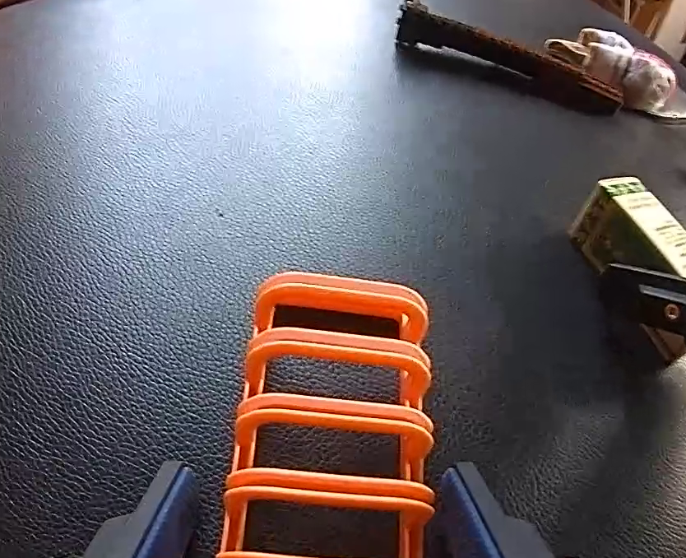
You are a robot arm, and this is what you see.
How far away from the viewer does the spot at (682, 151) sit?
About 303 millimeters.

Need depth of the spot at (95, 526) from the camera.
The camera is 108 millimeters from the spot at (95, 526).

Pick the nearer of the spot at (220, 505) and the spot at (523, 462).
The spot at (220, 505) is nearer.

